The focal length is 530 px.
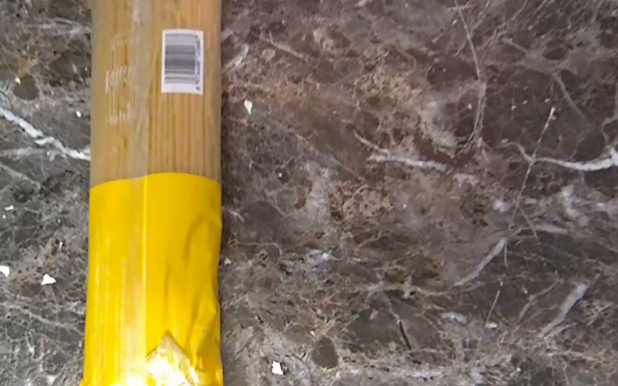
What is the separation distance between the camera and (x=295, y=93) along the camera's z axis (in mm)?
358

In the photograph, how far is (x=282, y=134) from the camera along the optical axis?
1.144ft

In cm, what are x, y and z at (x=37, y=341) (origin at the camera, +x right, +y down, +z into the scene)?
(-16.3, 8.2, 28.6)

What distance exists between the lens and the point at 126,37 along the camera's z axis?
0.320 meters

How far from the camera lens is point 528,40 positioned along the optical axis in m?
0.394

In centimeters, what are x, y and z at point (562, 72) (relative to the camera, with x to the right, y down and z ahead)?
(15.9, -6.9, 39.1)

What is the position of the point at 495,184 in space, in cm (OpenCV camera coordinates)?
(11.3, -0.2, 36.1)

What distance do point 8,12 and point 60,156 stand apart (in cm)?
10.3

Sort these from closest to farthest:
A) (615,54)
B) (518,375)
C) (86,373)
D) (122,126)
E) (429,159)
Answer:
(86,373)
(122,126)
(518,375)
(429,159)
(615,54)

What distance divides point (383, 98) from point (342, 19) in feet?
0.190

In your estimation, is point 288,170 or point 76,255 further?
point 288,170

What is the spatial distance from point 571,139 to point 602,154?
0.021m

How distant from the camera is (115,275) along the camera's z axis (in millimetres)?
275

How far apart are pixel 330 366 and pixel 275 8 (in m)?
0.222

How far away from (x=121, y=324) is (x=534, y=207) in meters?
0.262

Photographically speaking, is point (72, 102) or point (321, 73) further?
point (321, 73)

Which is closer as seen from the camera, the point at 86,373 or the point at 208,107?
the point at 86,373

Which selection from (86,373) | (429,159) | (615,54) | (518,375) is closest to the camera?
(86,373)

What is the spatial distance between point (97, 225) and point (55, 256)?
4.1cm

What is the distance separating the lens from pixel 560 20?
15.81 inches

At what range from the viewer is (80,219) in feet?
1.020

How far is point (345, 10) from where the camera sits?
1.249ft

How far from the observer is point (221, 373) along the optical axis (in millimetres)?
282
